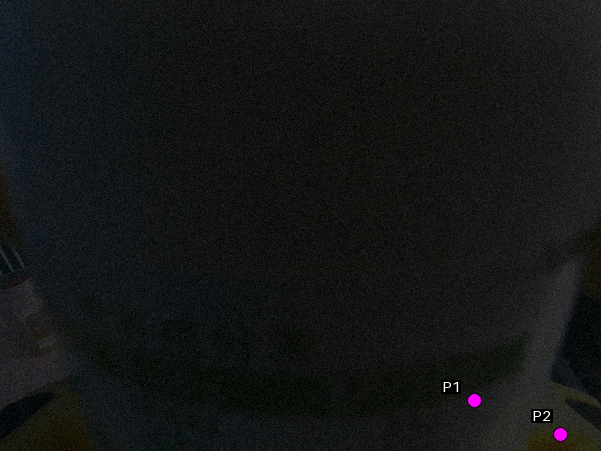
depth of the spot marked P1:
62 mm
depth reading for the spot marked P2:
53 mm
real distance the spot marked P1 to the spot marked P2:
12 mm
